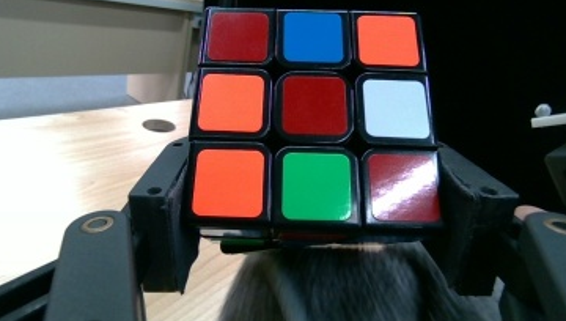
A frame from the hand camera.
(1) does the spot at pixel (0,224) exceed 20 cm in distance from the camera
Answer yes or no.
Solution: yes
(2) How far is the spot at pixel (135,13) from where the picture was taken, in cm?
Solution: 154.7
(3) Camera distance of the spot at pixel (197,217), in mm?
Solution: 82
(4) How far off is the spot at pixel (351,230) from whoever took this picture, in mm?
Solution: 81
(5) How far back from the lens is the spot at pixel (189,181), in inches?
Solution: 3.3
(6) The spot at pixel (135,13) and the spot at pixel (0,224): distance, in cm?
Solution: 154.0
